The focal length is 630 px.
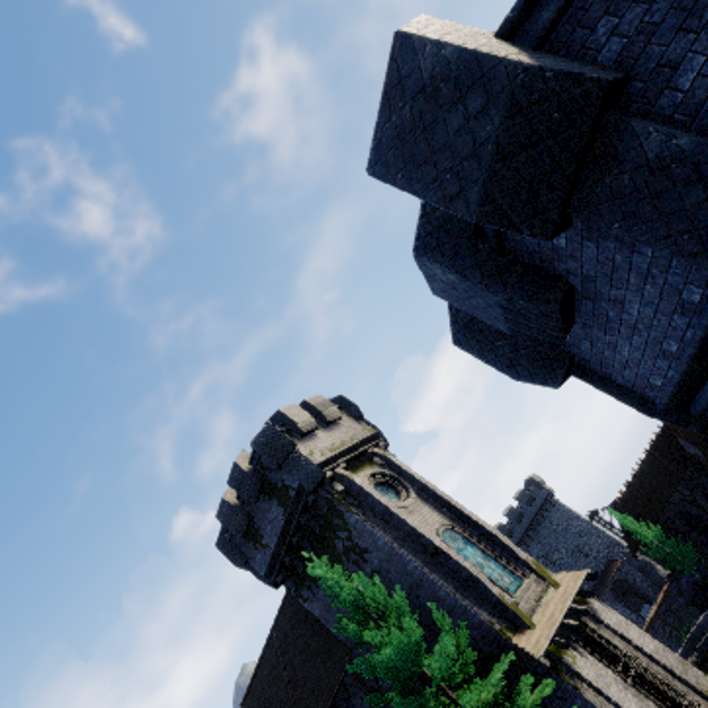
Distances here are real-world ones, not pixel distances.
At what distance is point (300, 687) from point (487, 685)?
53.0 ft

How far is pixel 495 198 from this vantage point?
17.3ft

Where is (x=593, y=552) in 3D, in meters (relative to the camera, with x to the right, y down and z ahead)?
(27.58, 22.23, 79.64)

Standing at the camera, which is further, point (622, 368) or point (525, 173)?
point (622, 368)

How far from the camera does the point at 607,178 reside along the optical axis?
4.98 m

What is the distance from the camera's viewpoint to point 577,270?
659 cm

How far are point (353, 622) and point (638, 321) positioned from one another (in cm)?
1881

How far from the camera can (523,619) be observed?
26.8 m

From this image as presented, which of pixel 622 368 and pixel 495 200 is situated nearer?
pixel 495 200

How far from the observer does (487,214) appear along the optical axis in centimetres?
537

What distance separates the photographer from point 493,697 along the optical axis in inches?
825

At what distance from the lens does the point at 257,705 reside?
37883mm

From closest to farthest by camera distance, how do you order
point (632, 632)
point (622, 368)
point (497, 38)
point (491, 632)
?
point (497, 38) → point (622, 368) → point (491, 632) → point (632, 632)

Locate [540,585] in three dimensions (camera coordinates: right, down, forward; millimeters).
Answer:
(7889, 9612, 29331)

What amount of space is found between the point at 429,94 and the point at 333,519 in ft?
86.3

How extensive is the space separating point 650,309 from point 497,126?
8.84 ft

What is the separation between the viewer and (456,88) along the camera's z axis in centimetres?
500

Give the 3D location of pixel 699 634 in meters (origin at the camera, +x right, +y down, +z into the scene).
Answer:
(26.60, 21.15, 54.89)

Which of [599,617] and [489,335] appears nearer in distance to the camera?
[489,335]

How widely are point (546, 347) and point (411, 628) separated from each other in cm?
1457

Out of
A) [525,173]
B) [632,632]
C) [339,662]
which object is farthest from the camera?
[339,662]

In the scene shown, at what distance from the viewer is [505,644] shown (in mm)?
26118

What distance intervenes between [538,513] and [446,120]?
82432 millimetres
